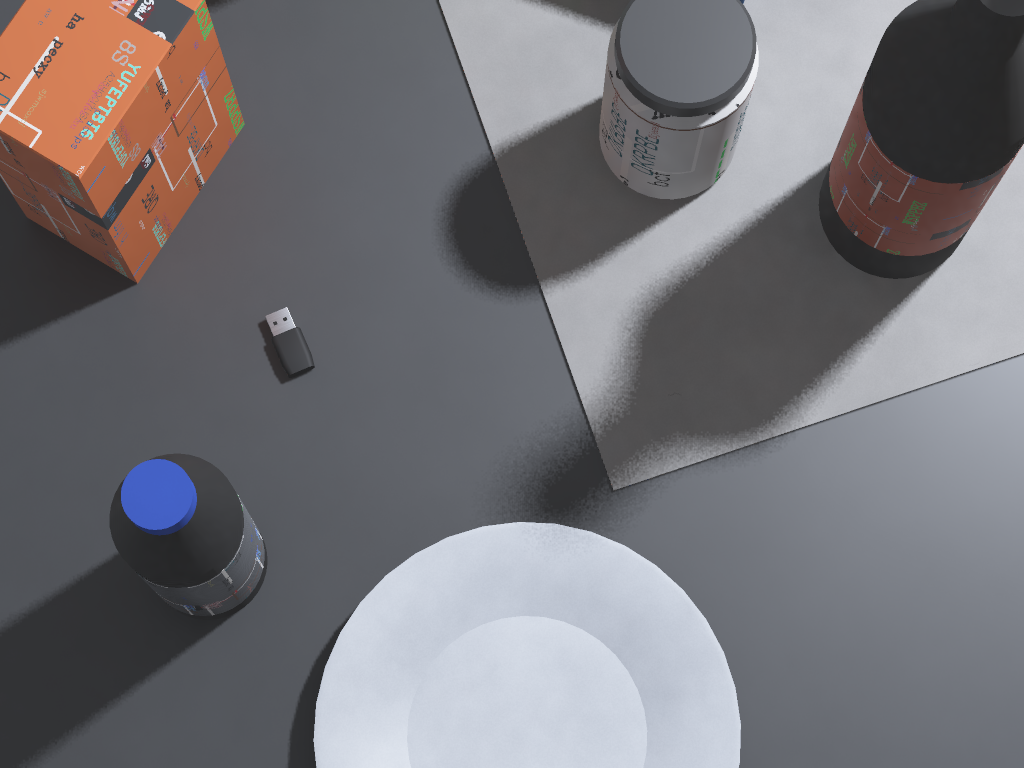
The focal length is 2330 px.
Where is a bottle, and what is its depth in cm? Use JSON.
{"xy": [188, 536], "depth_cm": 99.2}
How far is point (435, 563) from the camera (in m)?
1.121
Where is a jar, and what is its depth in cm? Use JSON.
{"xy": [676, 93], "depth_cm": 105.5}
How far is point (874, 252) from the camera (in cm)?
113.9
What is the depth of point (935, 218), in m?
1.074
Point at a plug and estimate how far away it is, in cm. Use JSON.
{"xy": [289, 343], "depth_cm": 115.7}
